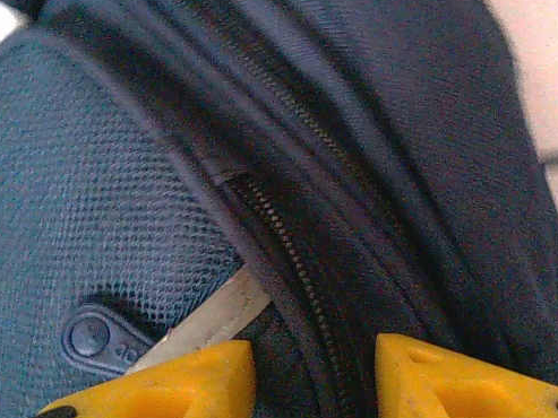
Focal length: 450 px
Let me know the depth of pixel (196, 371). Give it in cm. Around 7.6 centimeters.
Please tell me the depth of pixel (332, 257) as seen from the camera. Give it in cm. I'd say 10.1 centimeters.
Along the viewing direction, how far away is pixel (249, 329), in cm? Its depth is about 9.6 centimeters.
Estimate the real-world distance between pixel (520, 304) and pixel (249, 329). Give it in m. Around 0.060 meters, point to point.
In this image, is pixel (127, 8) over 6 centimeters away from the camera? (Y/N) Y
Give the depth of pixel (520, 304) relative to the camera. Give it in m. 0.097 meters from the camera.
